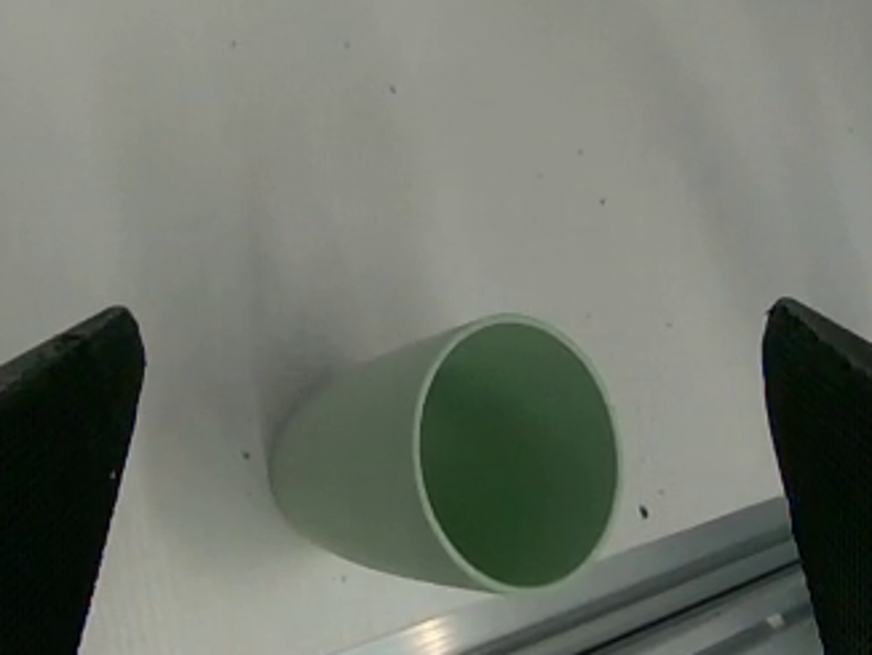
Tell me the gap between the fingertips and the mint cup. I need it in inches. Roughly is fine.
=> ~9 inches
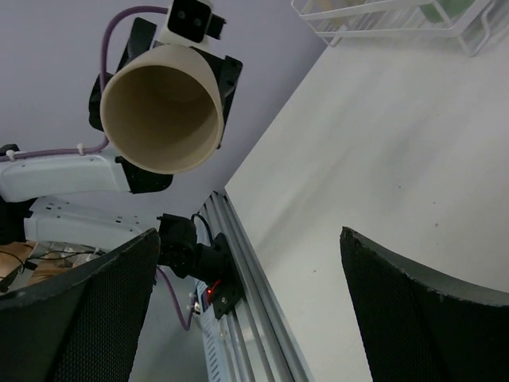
Tell me the gap between the fingertips and the beige cup. I need it in inches. Roughly is fine.
=> ~7 inches
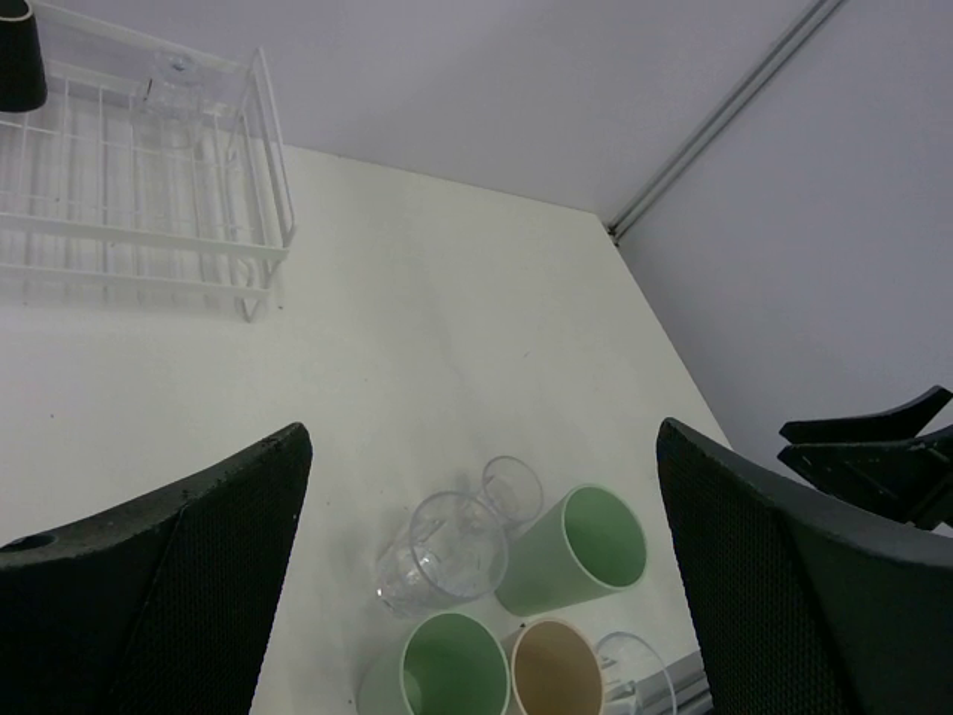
Tell me the gap between the fingertips and the mint-green cup located at 600,557. I need it in inches. Roughly is fine.
=> ~16 inches
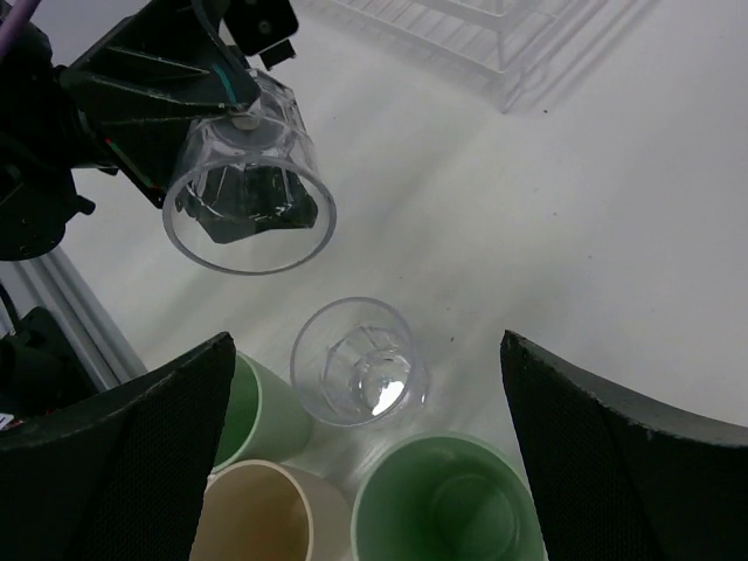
Tell me the gap between the fingertips and the mint-green cup located at 442,497. I need it in inches. Roughly is fine.
=> ~9 inches
